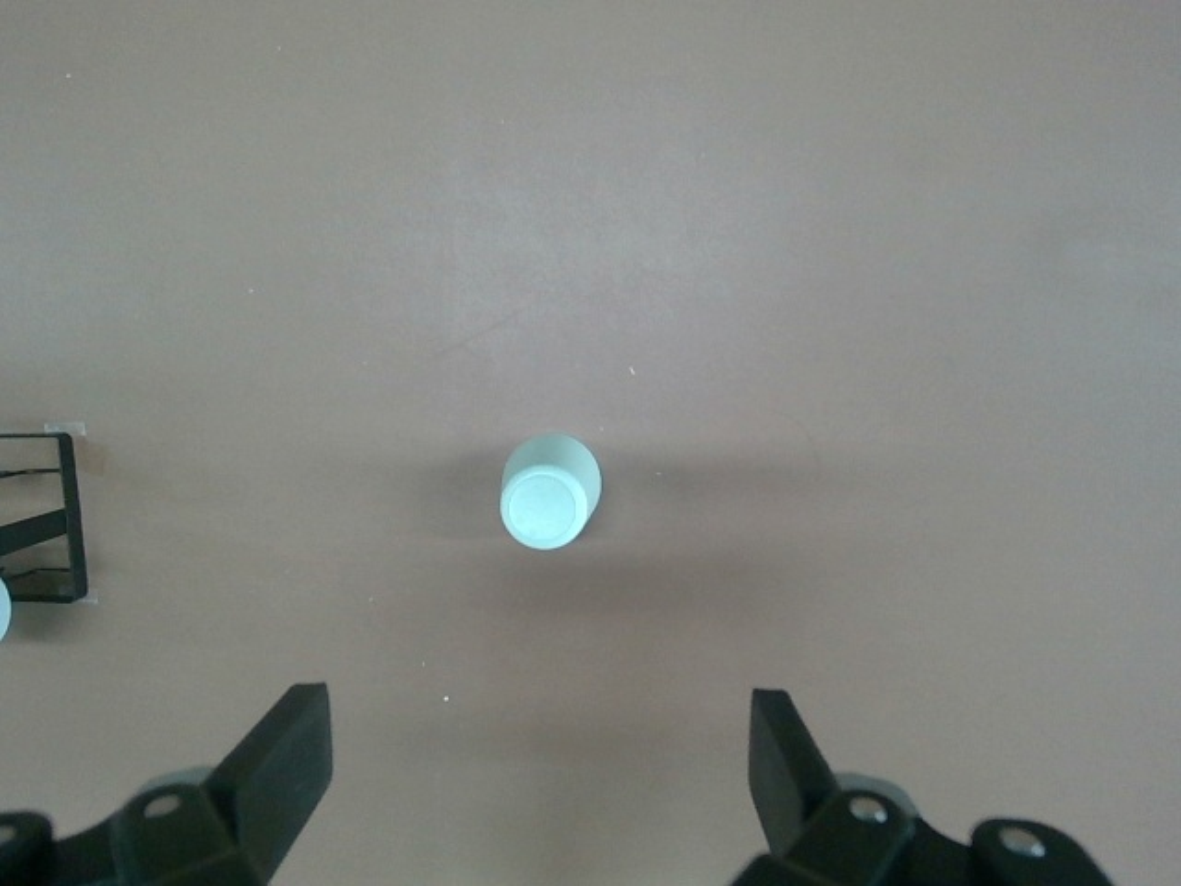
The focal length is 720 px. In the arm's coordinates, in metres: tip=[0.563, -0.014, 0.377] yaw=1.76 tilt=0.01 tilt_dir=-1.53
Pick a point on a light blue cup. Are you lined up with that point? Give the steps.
Light blue cup: pixel (550, 484)
Where the gripper would land: (580, 485)
Error right in the picture ≈ -0.019 m
Error up in the picture ≈ 0.003 m
Picture right, in the arm's axes = (cos(yaw), sin(yaw)) = (cos(1.76), sin(1.76)) = (-0.188, 0.982)
Picture up, in the arm's axes = (-sin(yaw), cos(yaw)) = (-0.982, -0.188)
Move = error right * picture right + error up * picture up = -0.019 * (-0.188, 0.982) + 0.003 * (-0.982, -0.188) = (0.001, -0.019) m
Goal = tip + move = (0.563, -0.014) + (0.001, -0.019) = (0.564, -0.033) m
Distance to move = sqrt(0.001^2 + (-0.019)^2) = 0.019 m
Lined up (within 0.02 m)? 0.019 < 0.02, so yes
